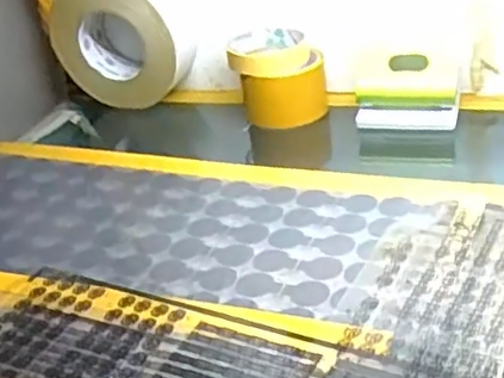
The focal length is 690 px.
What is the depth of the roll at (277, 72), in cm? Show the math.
Opposite edges: (228, 64), (324, 64)
Physical size ≈ 10.1 cm
Size in the image = 324 − 228 = 96 px
Depth = focal length × physical size ÷ size in the image = 690 × 10.1 ÷ 96 = 72.6 cm
